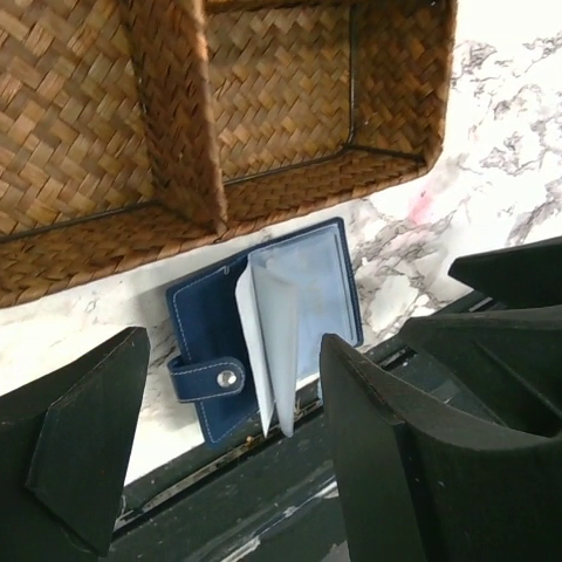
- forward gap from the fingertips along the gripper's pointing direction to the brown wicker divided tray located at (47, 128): 12.0cm
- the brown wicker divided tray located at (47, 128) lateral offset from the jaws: 9.2cm left
